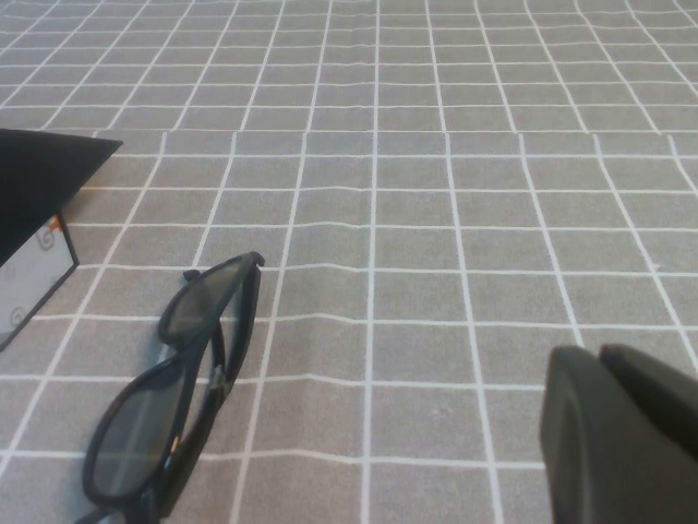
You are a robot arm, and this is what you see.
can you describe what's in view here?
a grey surface with a grid of white lines fills most of the view. a pair of dark glasses lies on the left, with part of a black and white box-like object at the left edge. a blurry dark gripper part pokes in at the lower right.

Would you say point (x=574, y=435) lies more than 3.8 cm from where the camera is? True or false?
true

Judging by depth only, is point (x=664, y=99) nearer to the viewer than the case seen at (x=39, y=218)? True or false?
false

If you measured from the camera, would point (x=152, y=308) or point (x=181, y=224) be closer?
Checking point (x=152, y=308) against point (x=181, y=224), the one with less depth is point (x=152, y=308).

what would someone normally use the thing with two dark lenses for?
it's worn over the eyes to shield them from bright light.

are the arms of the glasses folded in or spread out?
they look folded in behind the lenses.

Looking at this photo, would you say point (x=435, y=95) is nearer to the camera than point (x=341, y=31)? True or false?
true

